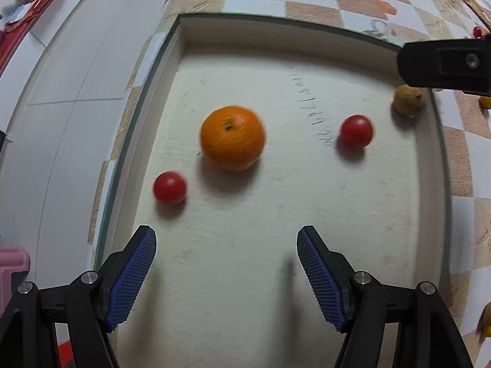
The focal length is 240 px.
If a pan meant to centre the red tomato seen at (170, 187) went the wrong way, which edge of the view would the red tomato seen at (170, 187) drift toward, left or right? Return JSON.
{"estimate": "left"}

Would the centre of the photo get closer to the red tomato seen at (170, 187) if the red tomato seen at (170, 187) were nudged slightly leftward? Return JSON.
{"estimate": "no"}

